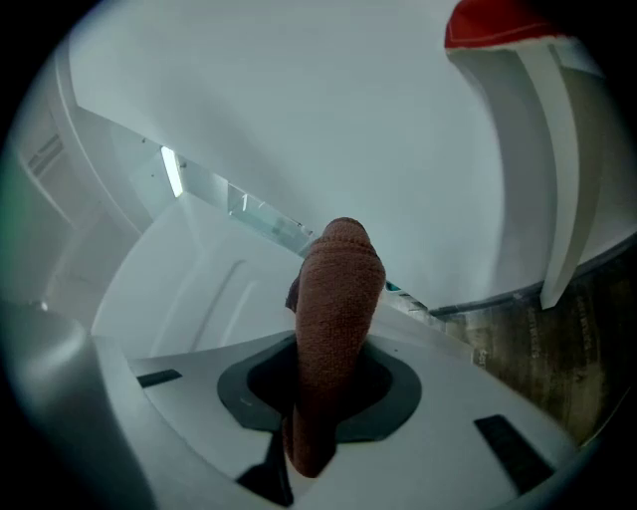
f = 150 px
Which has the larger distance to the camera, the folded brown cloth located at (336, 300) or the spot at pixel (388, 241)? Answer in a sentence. Of the two, the folded brown cloth located at (336, 300) and the spot at pixel (388, 241), the farther is the spot at pixel (388, 241).
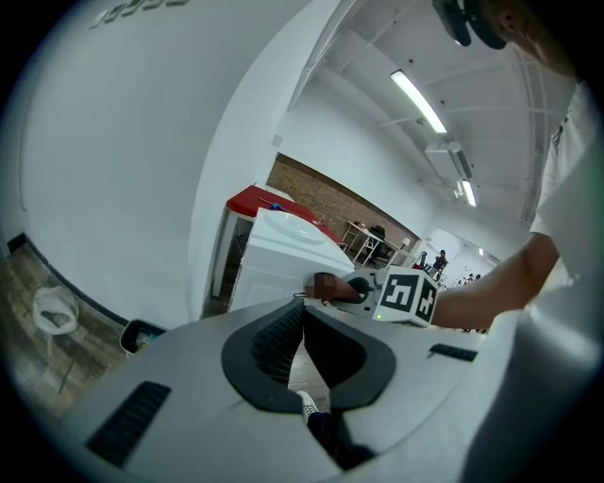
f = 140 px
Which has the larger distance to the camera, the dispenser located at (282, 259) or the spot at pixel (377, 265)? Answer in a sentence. Of the two, the dispenser located at (282, 259) and the spot at pixel (377, 265), the farther is the spot at pixel (377, 265).
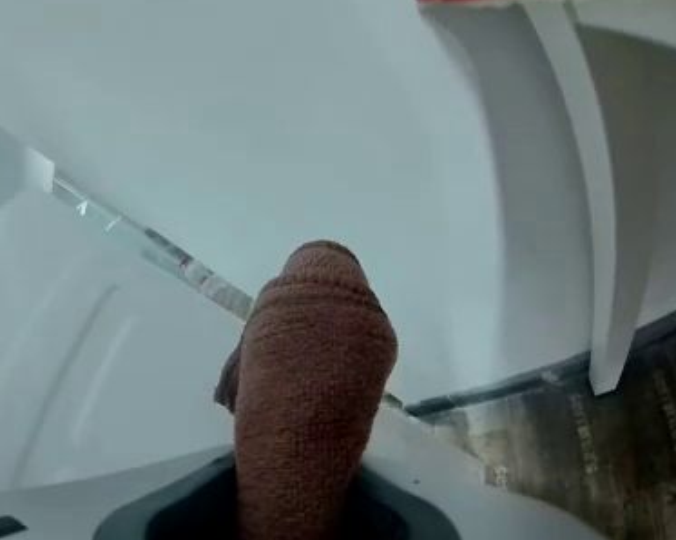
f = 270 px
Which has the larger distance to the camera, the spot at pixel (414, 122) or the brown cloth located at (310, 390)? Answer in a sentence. Of the two, the spot at pixel (414, 122) and the brown cloth located at (310, 390), the farther is the spot at pixel (414, 122).
